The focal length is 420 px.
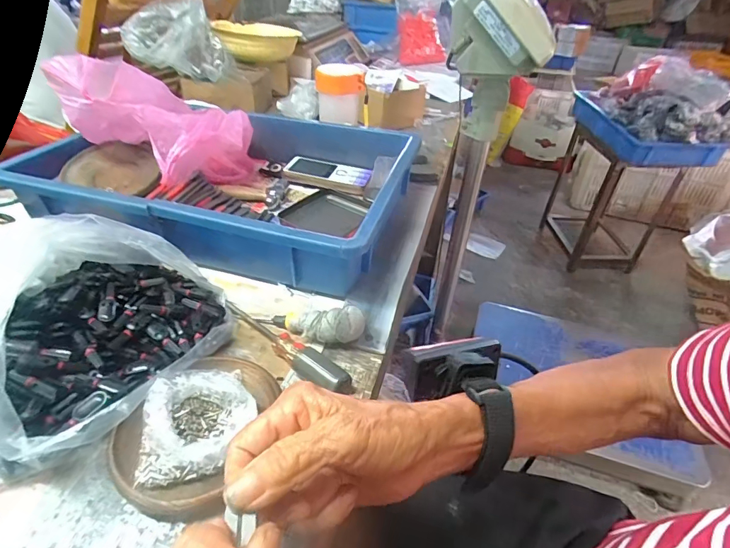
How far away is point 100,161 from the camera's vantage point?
0.508 metres

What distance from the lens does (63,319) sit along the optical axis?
33.5 centimetres

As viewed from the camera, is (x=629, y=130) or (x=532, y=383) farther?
(x=629, y=130)

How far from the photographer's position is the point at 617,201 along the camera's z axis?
1.674m

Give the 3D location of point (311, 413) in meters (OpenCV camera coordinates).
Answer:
(-0.028, 0.073, 0.219)

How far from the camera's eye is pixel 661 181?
1610mm

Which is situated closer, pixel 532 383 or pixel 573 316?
pixel 532 383

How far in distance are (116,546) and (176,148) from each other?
0.362 meters

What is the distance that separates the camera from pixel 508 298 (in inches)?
56.46

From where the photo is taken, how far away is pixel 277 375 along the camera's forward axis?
1.155ft

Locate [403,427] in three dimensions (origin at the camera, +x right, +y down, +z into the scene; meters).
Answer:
(0.020, 0.079, 0.216)

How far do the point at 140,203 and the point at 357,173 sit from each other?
286 millimetres

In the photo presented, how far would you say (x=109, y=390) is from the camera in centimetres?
30.5

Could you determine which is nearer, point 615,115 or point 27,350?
point 27,350

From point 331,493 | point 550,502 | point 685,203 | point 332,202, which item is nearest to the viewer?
point 331,493

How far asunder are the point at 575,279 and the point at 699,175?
641 mm

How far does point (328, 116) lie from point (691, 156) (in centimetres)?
105.1

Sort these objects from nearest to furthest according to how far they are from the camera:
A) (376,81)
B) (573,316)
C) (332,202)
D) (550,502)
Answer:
(550,502), (332,202), (376,81), (573,316)

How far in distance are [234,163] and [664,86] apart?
3.857 feet

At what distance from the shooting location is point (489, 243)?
5.455 feet

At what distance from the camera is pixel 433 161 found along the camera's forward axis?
0.708 meters

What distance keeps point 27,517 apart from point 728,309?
4.755ft

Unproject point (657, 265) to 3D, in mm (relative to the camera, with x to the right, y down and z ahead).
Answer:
(1050, -29, 1512)
